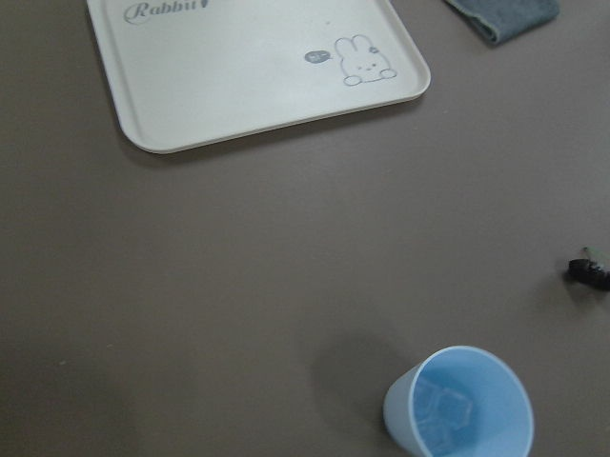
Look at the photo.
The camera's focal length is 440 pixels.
**How far into the scene is point (50, 327), counting from the camera? Report lengths in centimeters. Roughly is fine. Return JSON.**
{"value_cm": 32}

**Can you estimate how far point (290, 376) is from point (321, 229)? Report lengths in centimeters. Roughly is fine. Return JSON.**
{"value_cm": 12}

**Can you tell how far point (179, 37) is from the camera? Report lengths in centimeters. Roughly is fine. Return JSON.**
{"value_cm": 44}

